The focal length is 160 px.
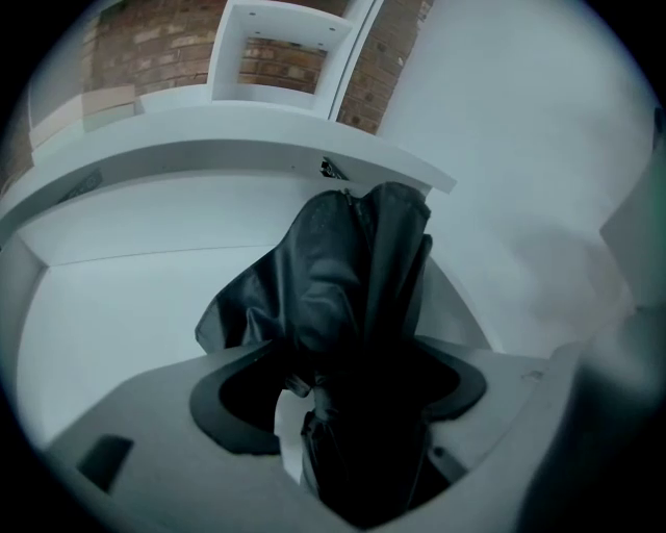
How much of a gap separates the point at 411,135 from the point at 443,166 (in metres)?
0.196

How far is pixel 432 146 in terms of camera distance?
40.2 centimetres

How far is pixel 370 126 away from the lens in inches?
22.77

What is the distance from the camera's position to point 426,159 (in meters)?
0.436

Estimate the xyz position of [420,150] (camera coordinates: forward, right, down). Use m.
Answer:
(0.443, 0.302, -0.410)

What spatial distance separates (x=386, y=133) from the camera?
0.560 m

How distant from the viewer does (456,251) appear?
1.327 ft

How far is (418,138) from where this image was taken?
17.20 inches

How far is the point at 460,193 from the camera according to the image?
1.199 feet

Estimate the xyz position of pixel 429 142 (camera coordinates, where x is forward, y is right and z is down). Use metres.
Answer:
(0.406, 0.319, -0.423)

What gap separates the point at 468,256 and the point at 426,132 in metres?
0.444

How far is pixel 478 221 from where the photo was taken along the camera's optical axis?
332 millimetres

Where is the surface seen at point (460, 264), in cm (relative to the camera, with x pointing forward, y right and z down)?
(39.6, 37.1, -0.3)

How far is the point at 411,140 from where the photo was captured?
0.464m
